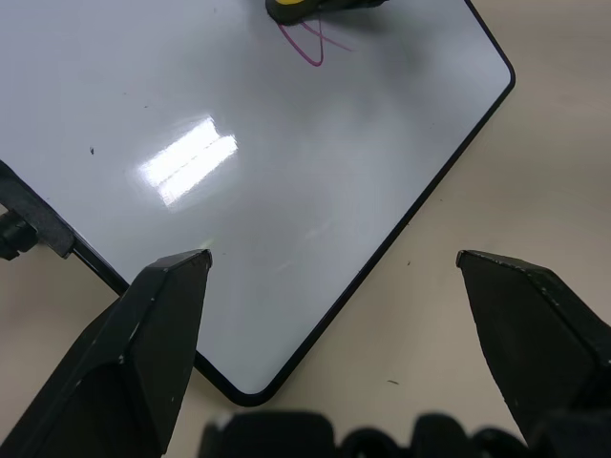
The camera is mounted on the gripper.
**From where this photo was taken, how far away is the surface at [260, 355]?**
about 15.3 centimeters

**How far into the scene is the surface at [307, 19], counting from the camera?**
about 19.5 centimeters

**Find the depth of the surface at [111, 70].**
about 14.8 centimeters

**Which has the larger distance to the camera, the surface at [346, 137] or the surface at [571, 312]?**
the surface at [346, 137]

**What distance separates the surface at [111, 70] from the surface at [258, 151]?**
about 6.7 centimeters

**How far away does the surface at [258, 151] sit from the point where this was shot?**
about 17.2 centimeters

